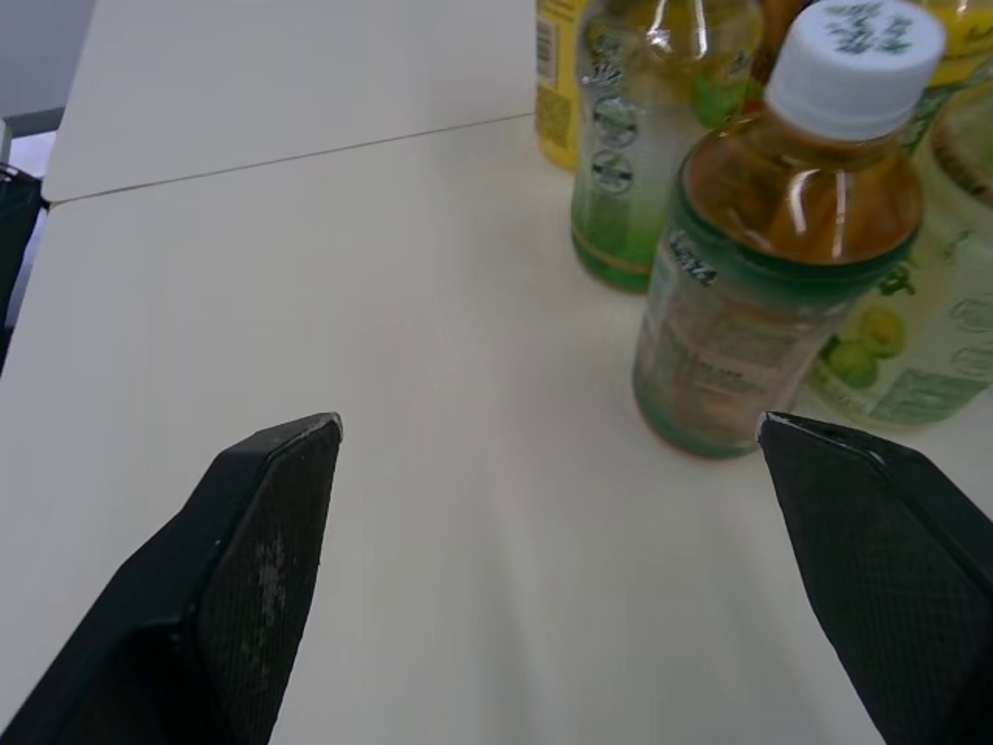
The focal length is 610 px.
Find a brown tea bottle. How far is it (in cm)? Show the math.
Location: (761, 295)
Endpoints: (695, 146), (872, 285)
Size in pixels = sqrt((872 - 695)^2 + (285 - 146)^2) = 225 px
Real size ≈ 5.8 cm
Distance from the camera = focal length * real size / size in pixels = 610 * 5.8 / 225 = 15.7 cm
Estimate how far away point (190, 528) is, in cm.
6.5
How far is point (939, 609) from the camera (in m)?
0.062
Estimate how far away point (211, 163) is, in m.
0.358
